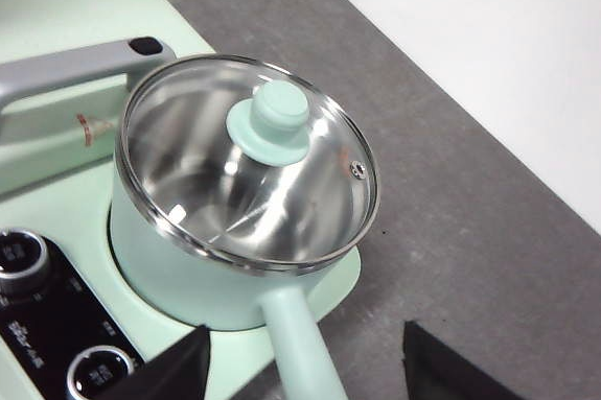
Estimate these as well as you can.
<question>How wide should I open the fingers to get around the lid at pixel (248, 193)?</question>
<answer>Around 0.156 meters.</answer>
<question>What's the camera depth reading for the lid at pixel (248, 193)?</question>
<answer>Around 0.297 meters.</answer>
